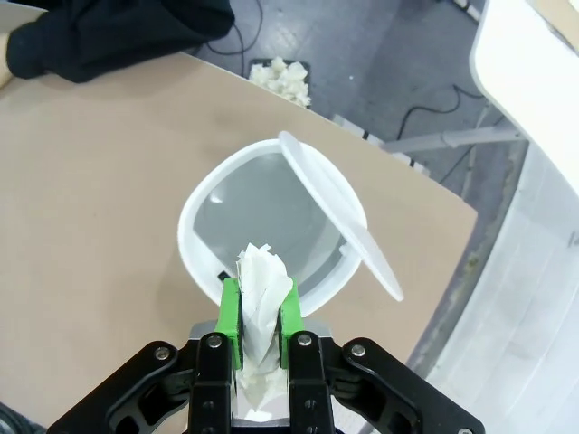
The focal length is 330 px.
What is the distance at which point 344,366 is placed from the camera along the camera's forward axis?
0.318ft

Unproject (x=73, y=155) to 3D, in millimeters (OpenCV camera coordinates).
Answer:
(-245, -79, 312)

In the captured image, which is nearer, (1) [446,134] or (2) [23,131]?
(2) [23,131]

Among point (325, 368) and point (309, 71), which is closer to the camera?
point (325, 368)

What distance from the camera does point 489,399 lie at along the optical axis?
105.9 cm

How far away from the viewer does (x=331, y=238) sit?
12.12 inches

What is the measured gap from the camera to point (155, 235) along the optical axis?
347 mm

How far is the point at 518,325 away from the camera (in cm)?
110.6

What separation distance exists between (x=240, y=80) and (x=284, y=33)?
101.1cm

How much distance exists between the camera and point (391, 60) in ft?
4.10

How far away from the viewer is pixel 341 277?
0.26 metres

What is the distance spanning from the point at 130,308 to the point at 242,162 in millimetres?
249

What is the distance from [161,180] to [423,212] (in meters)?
0.33

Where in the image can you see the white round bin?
(213,212)

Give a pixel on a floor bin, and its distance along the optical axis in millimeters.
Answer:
[282,80], 1054 millimeters

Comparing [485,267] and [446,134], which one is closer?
[446,134]

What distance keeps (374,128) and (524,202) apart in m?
0.86

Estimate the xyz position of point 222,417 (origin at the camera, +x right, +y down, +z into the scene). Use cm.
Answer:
(-1.7, 4.8, 7.2)

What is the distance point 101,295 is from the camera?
1.133ft
